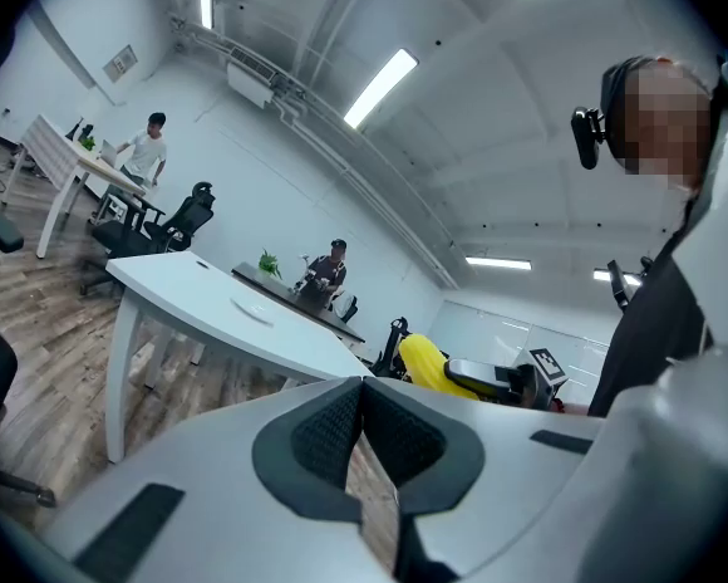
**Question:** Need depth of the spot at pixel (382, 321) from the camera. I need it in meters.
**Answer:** 4.08

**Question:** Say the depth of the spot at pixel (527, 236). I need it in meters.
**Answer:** 2.69

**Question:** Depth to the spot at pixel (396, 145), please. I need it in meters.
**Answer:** 2.83

